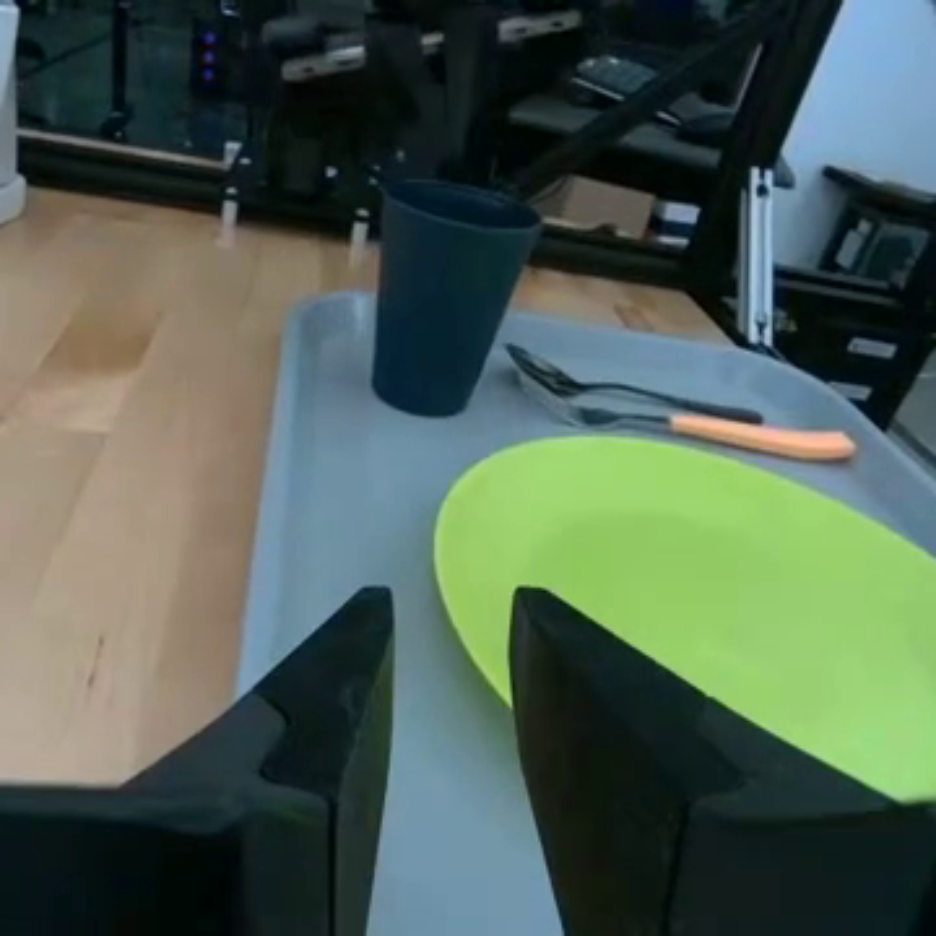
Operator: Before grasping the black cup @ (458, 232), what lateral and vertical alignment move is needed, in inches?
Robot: right by 1.2, then up by 1.1
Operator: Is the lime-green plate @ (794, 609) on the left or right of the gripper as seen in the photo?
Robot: right
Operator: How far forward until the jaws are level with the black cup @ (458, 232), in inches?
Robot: 12.7
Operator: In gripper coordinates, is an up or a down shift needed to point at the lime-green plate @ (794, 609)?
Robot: down
